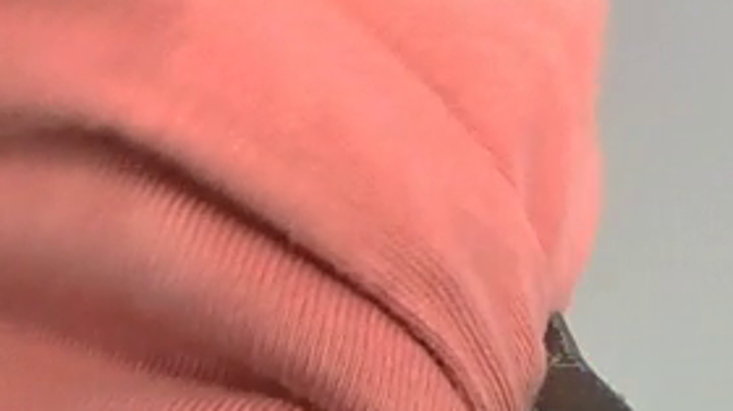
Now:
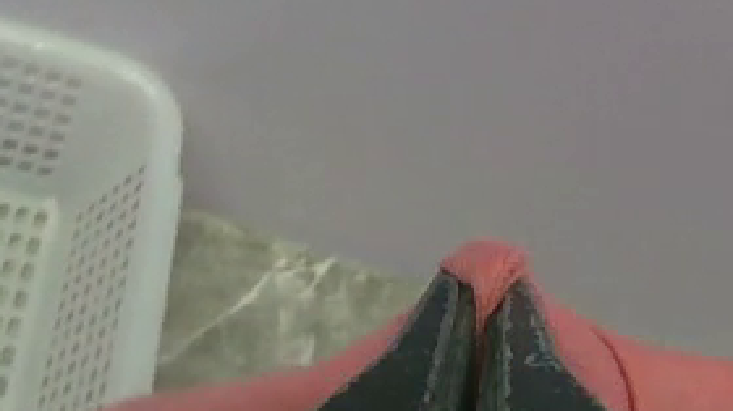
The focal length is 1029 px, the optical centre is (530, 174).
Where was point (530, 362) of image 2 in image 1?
on the gripper
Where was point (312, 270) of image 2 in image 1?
out of view
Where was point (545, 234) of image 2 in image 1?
out of view
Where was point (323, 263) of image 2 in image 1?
out of view
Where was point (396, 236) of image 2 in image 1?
out of view
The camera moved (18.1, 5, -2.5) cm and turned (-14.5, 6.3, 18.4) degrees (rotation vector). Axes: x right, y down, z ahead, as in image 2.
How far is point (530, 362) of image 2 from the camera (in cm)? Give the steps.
Same point in image 1: it moves with the camera, so can't triangulate
Depth: about 10.7 cm
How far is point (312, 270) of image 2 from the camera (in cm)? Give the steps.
Same point in image 1: out of view, so can't triangulate
Depth: about 64.7 cm
